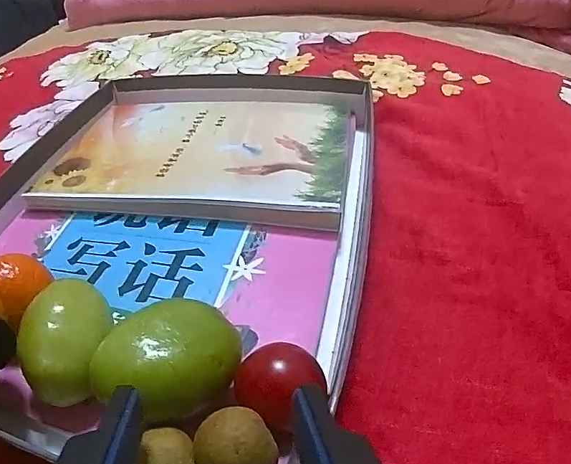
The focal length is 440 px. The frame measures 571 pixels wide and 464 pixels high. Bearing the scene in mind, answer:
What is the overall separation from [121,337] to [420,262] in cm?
14.1

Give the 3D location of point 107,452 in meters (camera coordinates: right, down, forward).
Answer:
(-0.037, 0.046, 0.078)

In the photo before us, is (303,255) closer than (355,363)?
No

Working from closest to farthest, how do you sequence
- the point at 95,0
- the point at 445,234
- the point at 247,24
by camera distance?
the point at 445,234, the point at 247,24, the point at 95,0

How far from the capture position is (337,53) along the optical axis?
1.396 feet

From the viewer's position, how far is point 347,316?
0.154m

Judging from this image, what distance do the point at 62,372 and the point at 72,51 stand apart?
20.15 inches

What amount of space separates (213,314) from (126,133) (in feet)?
0.714

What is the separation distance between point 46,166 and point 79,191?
6.2cm

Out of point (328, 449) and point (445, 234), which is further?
point (445, 234)

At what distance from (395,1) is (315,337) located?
1.951ft

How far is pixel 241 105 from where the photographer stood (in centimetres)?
33.8

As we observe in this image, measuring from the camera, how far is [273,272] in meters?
0.210

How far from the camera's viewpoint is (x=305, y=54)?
0.422 metres

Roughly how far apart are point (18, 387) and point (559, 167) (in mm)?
341

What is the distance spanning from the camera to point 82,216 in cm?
25.0

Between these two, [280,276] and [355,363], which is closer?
[355,363]

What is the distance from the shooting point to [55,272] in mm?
214

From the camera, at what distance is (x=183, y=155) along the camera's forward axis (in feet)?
0.933

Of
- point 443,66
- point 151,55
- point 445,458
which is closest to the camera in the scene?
point 445,458

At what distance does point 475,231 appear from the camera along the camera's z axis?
22.1cm

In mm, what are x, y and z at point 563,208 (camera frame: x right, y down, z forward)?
(170, -19, 228)

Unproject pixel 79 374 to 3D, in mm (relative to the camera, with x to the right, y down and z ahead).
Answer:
(-72, 50, 137)
